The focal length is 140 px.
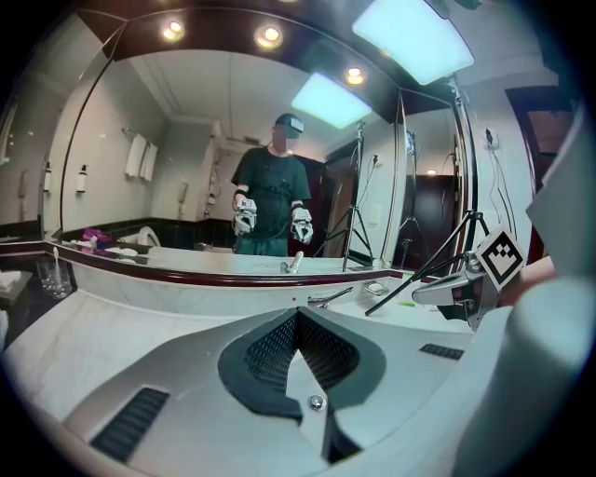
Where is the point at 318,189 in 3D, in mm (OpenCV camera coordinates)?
(327, -695, 2011)

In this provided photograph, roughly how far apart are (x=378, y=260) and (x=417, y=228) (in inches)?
12.87

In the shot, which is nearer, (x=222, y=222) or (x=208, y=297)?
(x=208, y=297)

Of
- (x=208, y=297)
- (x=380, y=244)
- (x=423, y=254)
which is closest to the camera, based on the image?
(x=208, y=297)

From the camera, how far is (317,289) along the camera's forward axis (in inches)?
16.71

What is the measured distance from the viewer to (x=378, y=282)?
1.789ft

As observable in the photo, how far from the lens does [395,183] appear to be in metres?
0.849

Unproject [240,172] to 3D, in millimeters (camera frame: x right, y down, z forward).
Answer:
(-356, -410, 828)

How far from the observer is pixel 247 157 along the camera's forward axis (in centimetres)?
82.8

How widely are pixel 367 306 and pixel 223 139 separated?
2315 mm

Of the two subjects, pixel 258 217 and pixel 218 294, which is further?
pixel 258 217

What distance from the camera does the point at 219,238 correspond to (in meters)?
2.104

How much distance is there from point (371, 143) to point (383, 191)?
525 mm

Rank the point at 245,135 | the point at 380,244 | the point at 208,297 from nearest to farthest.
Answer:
the point at 208,297
the point at 380,244
the point at 245,135

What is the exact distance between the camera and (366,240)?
885mm

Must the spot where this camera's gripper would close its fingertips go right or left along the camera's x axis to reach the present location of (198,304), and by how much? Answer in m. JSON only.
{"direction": "left", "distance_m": 0.261}

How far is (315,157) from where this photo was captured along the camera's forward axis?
1.952 m

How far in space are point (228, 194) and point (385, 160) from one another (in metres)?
2.082

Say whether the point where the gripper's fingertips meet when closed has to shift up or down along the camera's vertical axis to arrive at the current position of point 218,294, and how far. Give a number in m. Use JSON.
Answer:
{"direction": "down", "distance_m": 0.097}

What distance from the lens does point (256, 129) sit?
1.562 meters

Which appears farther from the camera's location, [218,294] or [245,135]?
[245,135]

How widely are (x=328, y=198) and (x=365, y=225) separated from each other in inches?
42.93

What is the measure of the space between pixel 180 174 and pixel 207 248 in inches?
41.68

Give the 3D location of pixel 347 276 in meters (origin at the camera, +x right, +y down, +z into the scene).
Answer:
(0.183, 0.142, 0.469)

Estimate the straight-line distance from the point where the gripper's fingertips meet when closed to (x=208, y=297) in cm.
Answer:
32.3

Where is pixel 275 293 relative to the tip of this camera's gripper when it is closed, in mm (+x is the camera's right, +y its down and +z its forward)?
(-66, 106, 264)

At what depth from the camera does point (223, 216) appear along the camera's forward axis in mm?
2063
